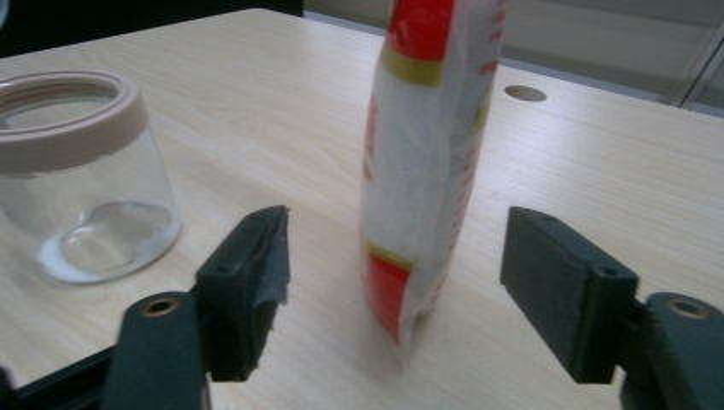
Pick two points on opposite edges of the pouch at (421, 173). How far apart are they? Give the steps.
True size ≈ 4.1 cm
Endpoints: (362, 162), (472, 184)
Apparent size = √((472 − 362)² + (184 − 162)²) = 112 px
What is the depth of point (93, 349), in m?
0.180
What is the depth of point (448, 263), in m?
0.149
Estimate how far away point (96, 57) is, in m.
0.487
